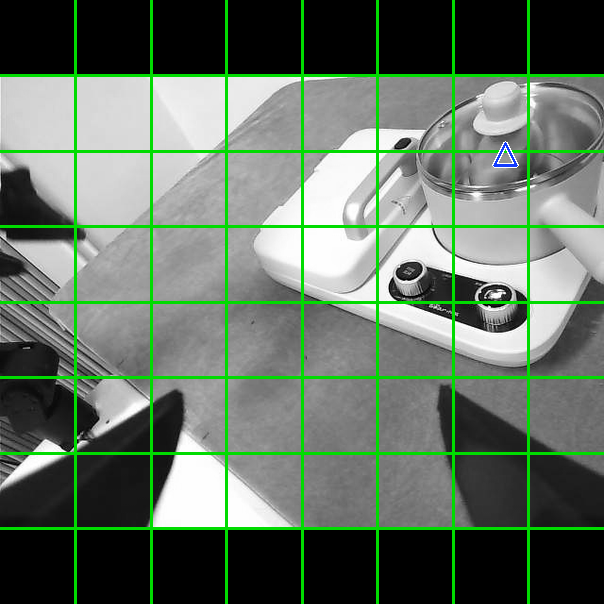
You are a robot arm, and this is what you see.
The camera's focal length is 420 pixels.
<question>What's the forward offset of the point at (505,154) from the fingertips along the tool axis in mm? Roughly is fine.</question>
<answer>293 mm</answer>
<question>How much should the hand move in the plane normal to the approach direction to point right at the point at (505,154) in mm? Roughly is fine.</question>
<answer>172 mm right and 56 mm up</answer>
